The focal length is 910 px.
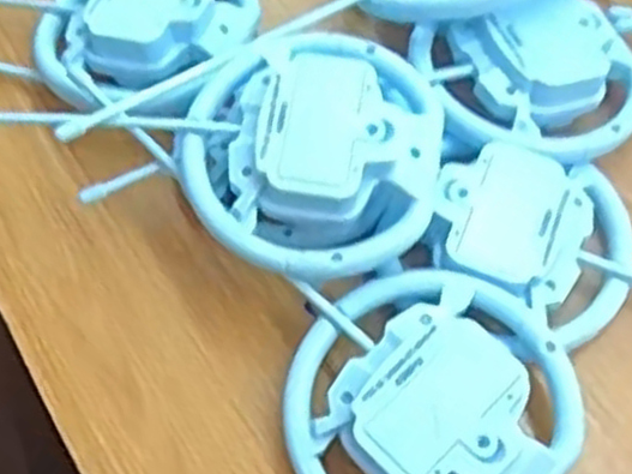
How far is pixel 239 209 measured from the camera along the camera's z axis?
342 millimetres

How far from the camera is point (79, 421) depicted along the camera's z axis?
34.2 centimetres

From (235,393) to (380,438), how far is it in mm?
68

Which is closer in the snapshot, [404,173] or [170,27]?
[404,173]

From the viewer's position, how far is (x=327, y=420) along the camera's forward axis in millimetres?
322

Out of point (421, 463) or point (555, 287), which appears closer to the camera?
point (421, 463)

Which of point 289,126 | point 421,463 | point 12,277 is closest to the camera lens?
point 421,463

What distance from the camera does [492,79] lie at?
15.38 inches

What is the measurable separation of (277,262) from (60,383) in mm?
98

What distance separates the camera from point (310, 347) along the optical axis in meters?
0.340

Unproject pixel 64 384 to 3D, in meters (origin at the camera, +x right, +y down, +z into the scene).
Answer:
(-0.098, 0.058, 0.350)

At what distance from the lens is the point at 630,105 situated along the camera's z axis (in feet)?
1.318

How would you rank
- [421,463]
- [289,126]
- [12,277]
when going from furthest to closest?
[12,277] > [289,126] > [421,463]

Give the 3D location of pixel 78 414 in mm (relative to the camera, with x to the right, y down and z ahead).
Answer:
(-91, 68, 344)

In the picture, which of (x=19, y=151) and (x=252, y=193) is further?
(x=19, y=151)

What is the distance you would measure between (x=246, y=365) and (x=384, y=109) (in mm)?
112

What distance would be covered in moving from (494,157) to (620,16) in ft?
0.376

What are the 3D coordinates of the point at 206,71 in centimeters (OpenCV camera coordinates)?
(-4.5, -6.8, 37.5)

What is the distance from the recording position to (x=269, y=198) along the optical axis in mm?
341

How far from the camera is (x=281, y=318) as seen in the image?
36.1 cm

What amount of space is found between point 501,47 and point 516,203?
7.4 centimetres

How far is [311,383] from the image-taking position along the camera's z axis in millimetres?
334

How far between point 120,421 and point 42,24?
0.646 ft
